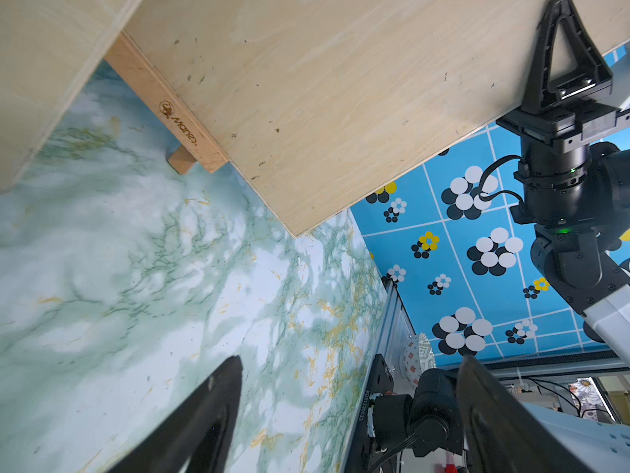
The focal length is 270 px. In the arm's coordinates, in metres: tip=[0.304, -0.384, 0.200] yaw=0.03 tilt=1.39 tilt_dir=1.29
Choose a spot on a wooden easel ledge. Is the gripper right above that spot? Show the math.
Wooden easel ledge: pixel (172, 113)
Where the gripper would land: (96, 418)
Error right in the picture ≈ -0.071 m, ignoring height (the point only appears right of the landing spot because of the viewpoint)
Error up in the picture ≈ 0.182 m
Picture right, in the arm's axes = (cos(yaw), sin(yaw)) = (cos(0.03), sin(0.03)) = (1.000, 0.030)
Picture up, in the arm's axes = (-sin(yaw), cos(yaw)) = (-0.030, 1.000)
Move = error right × picture right + error up × picture up = -0.071 × (1.000, 0.030) + 0.182 × (-0.030, 1.000) = (-0.076, 0.180) m
New position = tip + move = (0.304, -0.384) + (-0.076, 0.180) = (0.228, -0.204) m
Distance to move = √((-0.076)² + 0.180²) = 0.195 m
Lined up (within 0.02 m)? 0.195 ≥ 0.02, so no
